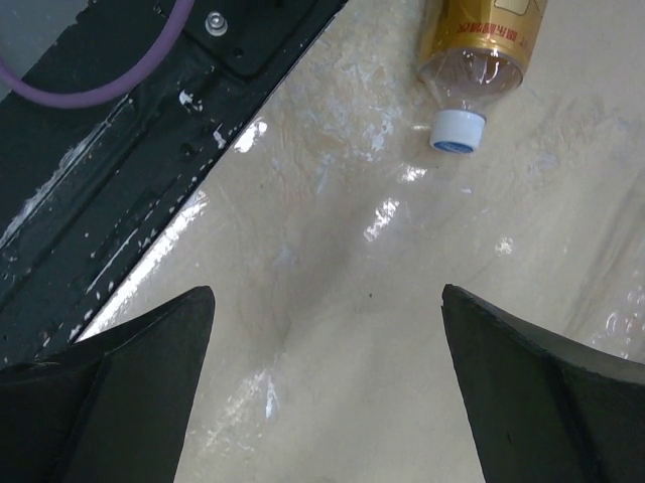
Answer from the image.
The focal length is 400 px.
Can you confirm whether the white cap at pixel 458,130 is wider than 1.6 cm? True or false?
True.
Horizontal centring check: should the labelled bottle at pixel 478,42 move left or right, with the camera held still?
Left.
The white cap at pixel 458,130 stays where it is. Does the labelled bottle at pixel 478,42 need to move up or down in the image to get there?
Down.
Keeping the camera still, which direction would the white cap at pixel 458,130 have to move to be centred left-to-right in the image? Answer left or right.
Left.
